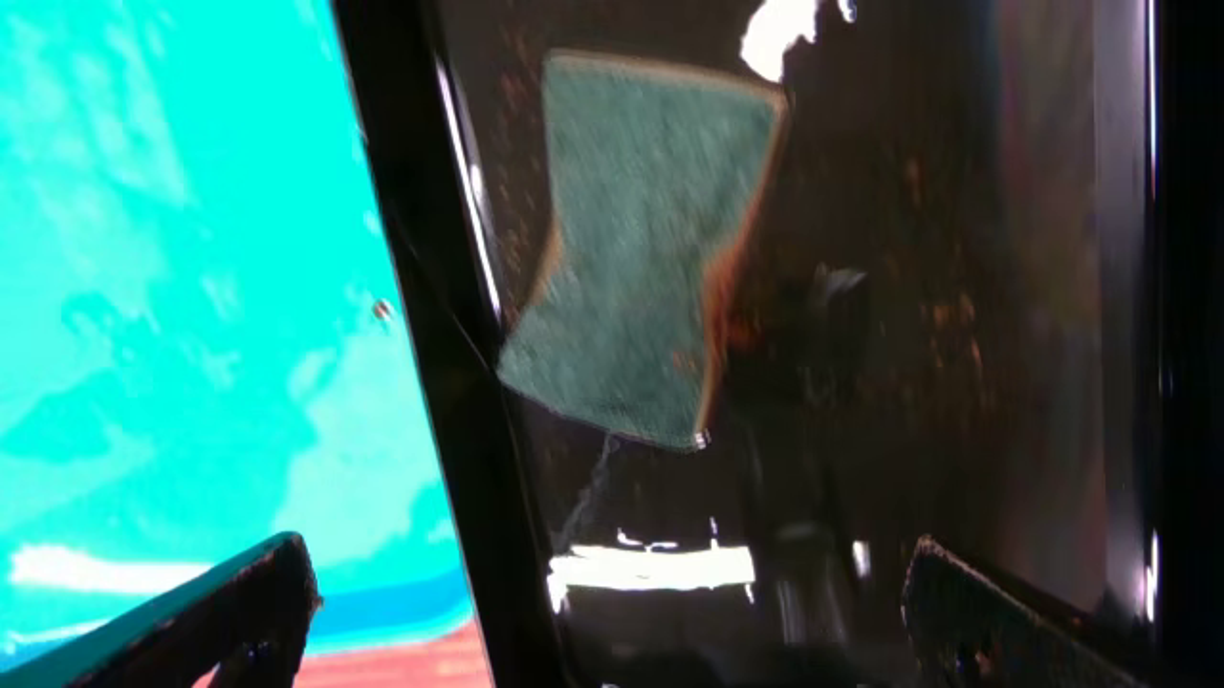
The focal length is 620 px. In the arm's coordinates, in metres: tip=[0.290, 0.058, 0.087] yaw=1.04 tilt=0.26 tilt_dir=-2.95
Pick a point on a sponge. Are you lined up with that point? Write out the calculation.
Sponge: pixel (664, 130)
Going straight down, the gripper lands at: (652, 416)
Error right in the picture ~ 0.001 m
Error up in the picture ~ 0.070 m
Picture right, in the arm's axes = (cos(yaw), sin(yaw)) = (cos(1.04), sin(1.04)) = (0.506, 0.862)
Picture up, in the arm's axes = (-sin(yaw), cos(yaw)) = (-0.862, 0.506)
Move = error right * picture right + error up * picture up = 0.001 * (0.506, 0.862) + 0.070 * (-0.862, 0.506) = (-0.060, 0.036) m
Target = tip + move = (0.290, 0.058) + (-0.060, 0.036) = (0.230, 0.094) m
Length of the move = sqrt((-0.060)**2 + 0.036**2) = 0.070 m
Lined up (within 0.02 m)? 0.070 >= 0.02, so no
